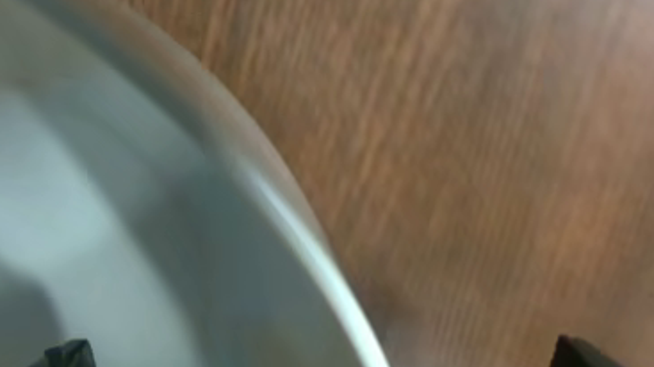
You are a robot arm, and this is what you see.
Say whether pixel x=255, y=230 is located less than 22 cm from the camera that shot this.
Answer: Yes
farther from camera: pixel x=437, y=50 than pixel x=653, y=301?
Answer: No
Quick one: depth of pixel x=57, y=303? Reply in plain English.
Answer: Pixel x=57, y=303 is at a depth of 13.0 cm.
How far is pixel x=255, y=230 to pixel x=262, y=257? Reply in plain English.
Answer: The vector from pixel x=255, y=230 to pixel x=262, y=257 has a length of 0.7 cm.
